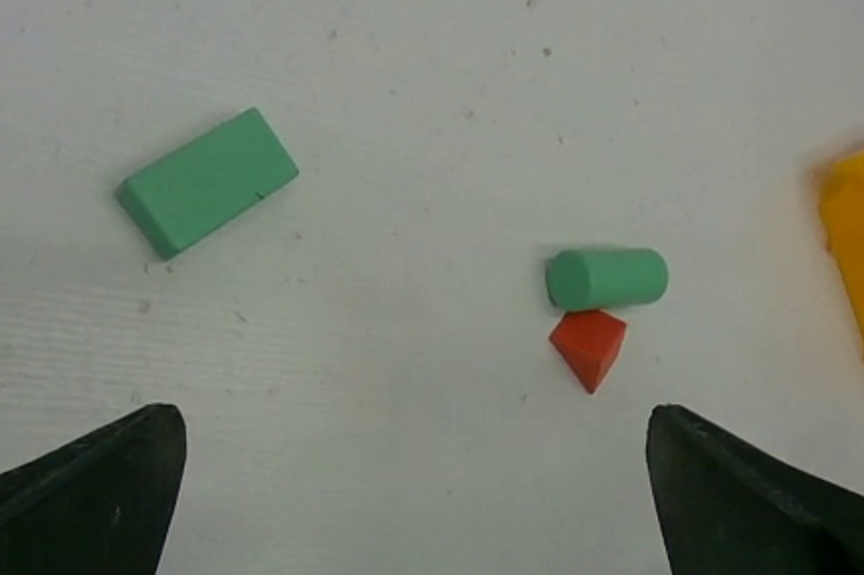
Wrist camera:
Question: Which half of the photo would a careless crop have to discard to lose the mint green block at pixel column 197, row 187, right or left?
[A] left
[B] right
Answer: A

Question: If the mint green cylinder at pixel column 585, row 276 were slid straight up to the top edge of the photo, would it still be in the left half?
[A] no
[B] yes
Answer: A

Question: Suppose the mint green block at pixel column 197, row 187 leans over sideways onto the mint green cylinder at pixel column 585, row 276. Which side of the mint green block at pixel column 197, row 187 should be propped, left or right, camera's view?
[A] right
[B] left
Answer: A

